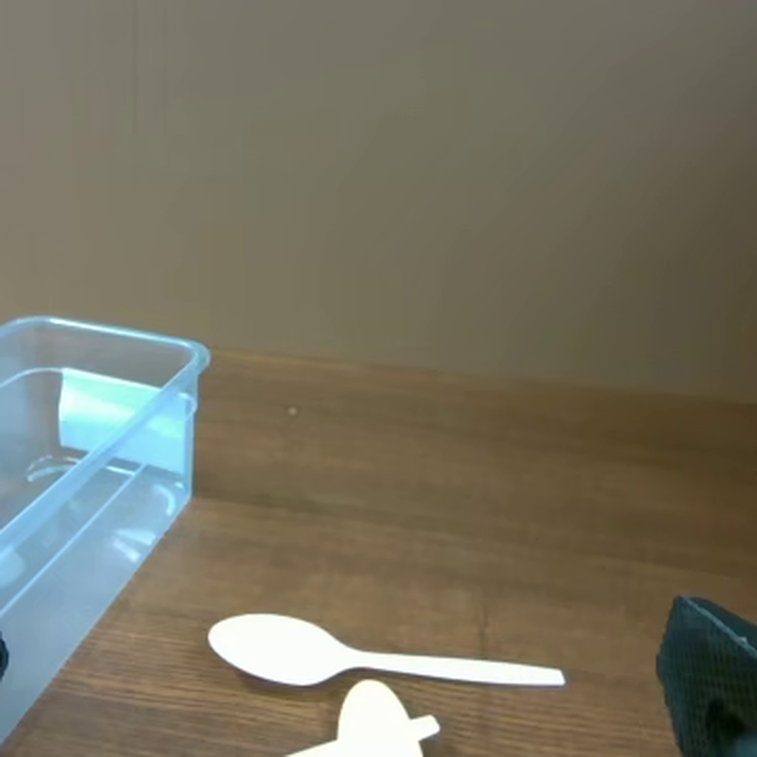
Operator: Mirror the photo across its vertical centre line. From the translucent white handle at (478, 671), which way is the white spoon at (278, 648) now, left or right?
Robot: Right
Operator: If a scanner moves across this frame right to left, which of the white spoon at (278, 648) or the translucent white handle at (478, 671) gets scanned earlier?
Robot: The translucent white handle
